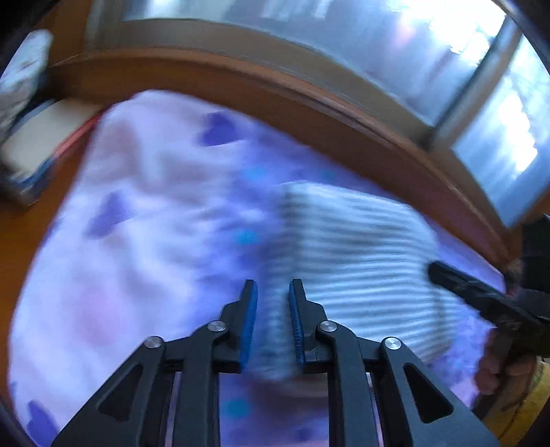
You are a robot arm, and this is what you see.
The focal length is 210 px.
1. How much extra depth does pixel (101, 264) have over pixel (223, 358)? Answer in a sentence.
Depth-wise, pixel (101, 264) exceeds pixel (223, 358) by 0.037m.
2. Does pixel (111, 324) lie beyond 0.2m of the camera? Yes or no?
no
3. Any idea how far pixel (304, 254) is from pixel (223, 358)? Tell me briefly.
Straight-line distance, pixel (304, 254) to pixel (223, 358): 0.081m.
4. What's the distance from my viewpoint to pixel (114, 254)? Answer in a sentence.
The distance between the lens and pixel (114, 254) is 0.108m.
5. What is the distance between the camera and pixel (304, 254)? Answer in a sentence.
Looking through the camera, pixel (304, 254) is about 0.129m away.
